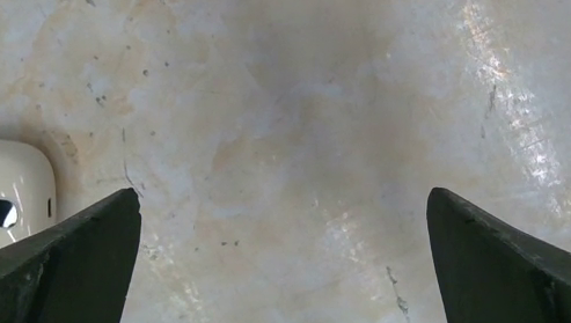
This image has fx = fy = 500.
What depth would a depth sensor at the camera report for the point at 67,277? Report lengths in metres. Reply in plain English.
It's about 0.101m away.
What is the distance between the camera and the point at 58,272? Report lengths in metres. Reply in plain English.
0.096m.
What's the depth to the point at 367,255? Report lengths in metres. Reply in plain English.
Close to 0.214m.
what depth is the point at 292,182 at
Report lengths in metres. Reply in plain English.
Its depth is about 0.211m.
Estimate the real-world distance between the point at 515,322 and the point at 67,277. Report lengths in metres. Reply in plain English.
My estimate is 0.085m.
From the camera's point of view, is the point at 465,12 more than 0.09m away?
Yes.
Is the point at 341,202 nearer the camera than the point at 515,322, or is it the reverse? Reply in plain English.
The point at 515,322 sits closer.
